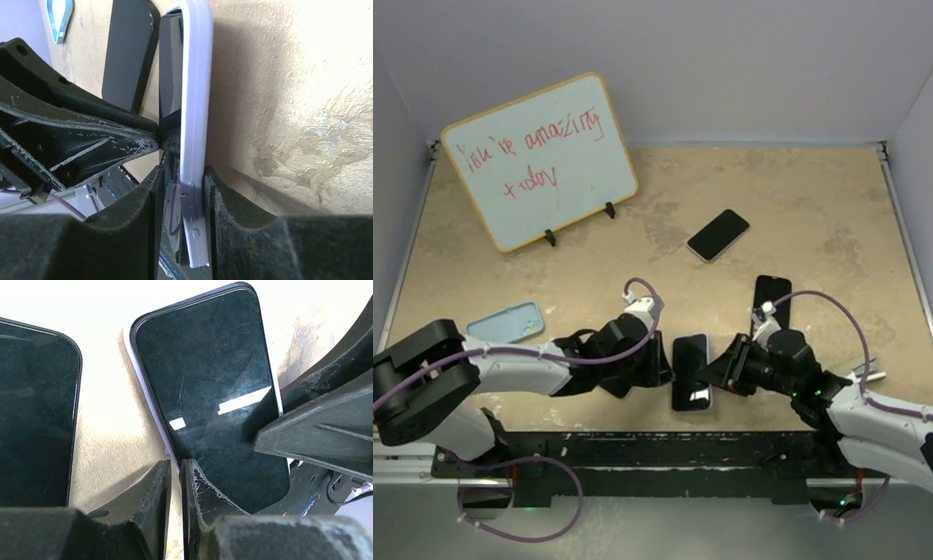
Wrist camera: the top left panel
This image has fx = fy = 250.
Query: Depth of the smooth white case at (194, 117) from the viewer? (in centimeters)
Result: approx. 11.5 centimeters
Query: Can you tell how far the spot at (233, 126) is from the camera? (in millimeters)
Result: approx. 148 millimeters
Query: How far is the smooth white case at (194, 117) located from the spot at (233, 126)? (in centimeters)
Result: approx. 4.0 centimeters
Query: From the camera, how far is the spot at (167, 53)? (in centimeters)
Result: approx. 15.1 centimeters
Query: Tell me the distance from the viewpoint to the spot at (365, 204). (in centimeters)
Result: approx. 9.7 centimeters
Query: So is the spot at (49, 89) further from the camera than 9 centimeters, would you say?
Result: yes
